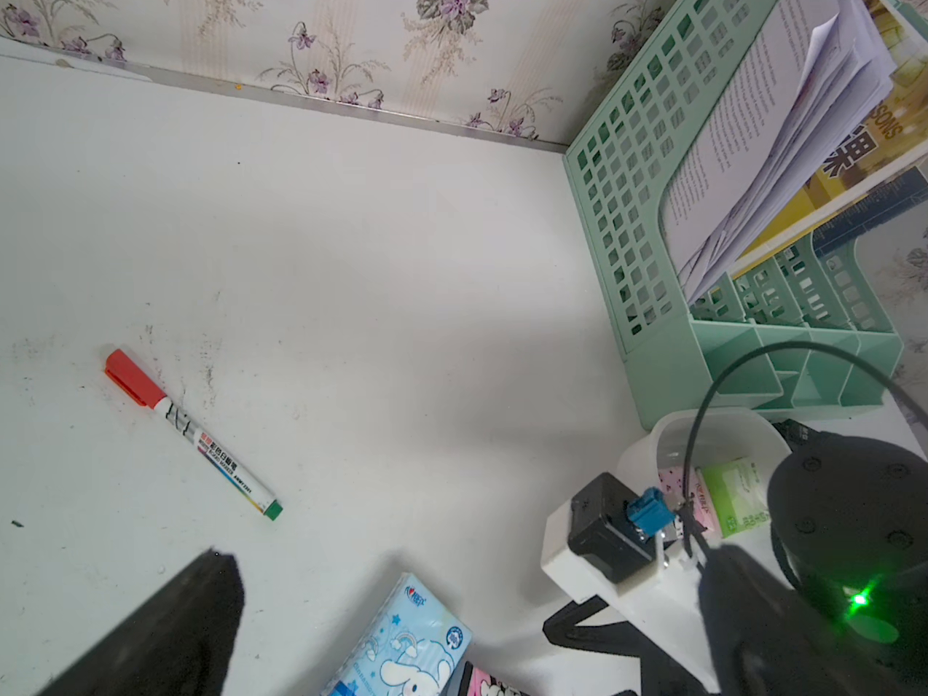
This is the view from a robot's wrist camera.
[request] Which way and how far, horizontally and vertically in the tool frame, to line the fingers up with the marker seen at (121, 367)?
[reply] 22.2 centimeters left, 9.1 centimeters down
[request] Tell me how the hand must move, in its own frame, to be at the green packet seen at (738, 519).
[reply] 21.8 centimeters right, 25.1 centimeters down, 22.0 centimeters forward
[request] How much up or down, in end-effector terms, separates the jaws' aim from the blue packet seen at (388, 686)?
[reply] 21.8 centimeters down
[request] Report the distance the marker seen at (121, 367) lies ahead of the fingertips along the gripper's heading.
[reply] approx. 19.4 centimeters
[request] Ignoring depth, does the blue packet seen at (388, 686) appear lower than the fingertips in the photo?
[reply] yes
